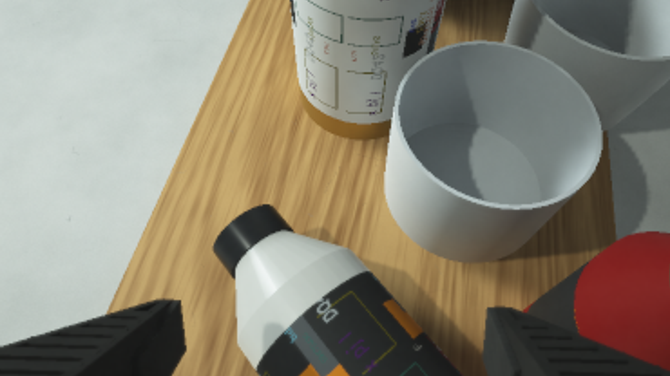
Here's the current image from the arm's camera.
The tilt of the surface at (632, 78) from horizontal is 86°.
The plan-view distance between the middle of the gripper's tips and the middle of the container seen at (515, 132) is 10.6 cm.
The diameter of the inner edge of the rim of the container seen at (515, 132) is 7.8 cm.
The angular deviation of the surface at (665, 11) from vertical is 5°.
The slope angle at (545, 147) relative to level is 89°.
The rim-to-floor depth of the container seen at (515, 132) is 5.7 cm.
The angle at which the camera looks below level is 62°.
